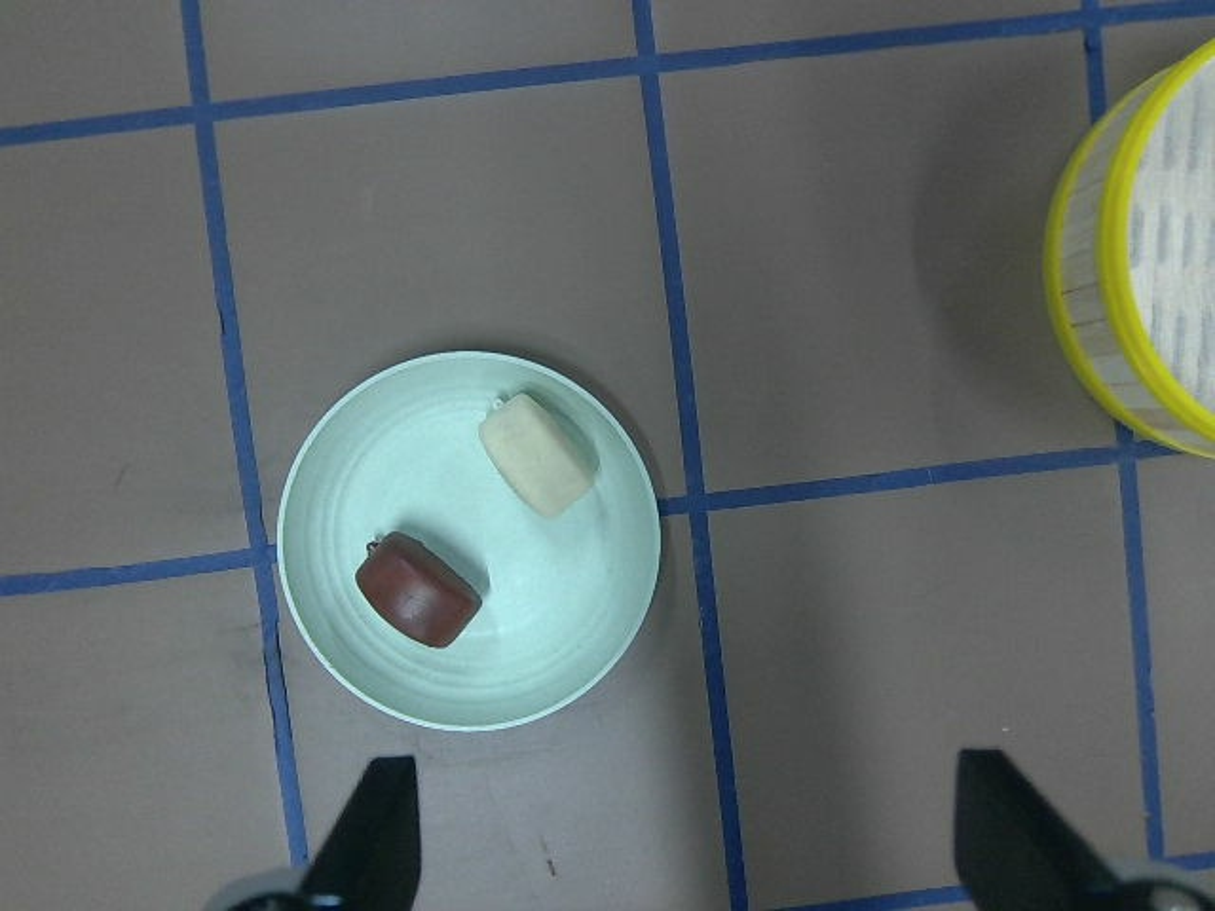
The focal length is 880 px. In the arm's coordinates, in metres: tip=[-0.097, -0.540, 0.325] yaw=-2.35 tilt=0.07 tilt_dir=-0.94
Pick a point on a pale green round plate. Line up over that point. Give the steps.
Pale green round plate: at (393, 460)
Going straight down, the gripper lands at: (629, 545)
Gap right in the image ≈ -0.129 m
Gap up in the image ≈ 0.048 m
Image right, in the arm's axes = (cos(yaw), sin(yaw)) = (cos(-2.35), sin(-2.35)) = (-0.703, -0.711)
Image up, in the arm's axes = (-sin(yaw), cos(yaw)) = (0.711, -0.703)
Move = gap right × image right + gap up × image up = -0.129 × (-0.703, -0.711) + 0.048 × (0.711, -0.703) = (0.125, 0.058) m
Target = tip + move = (-0.097, -0.540) + (0.125, 0.058) = (0.028, -0.482) m
Distance to move = √(0.125² + 0.058²) = 0.138 m
Already lined up (within 0.02 m)? 0.138 ≥ 0.02, so no
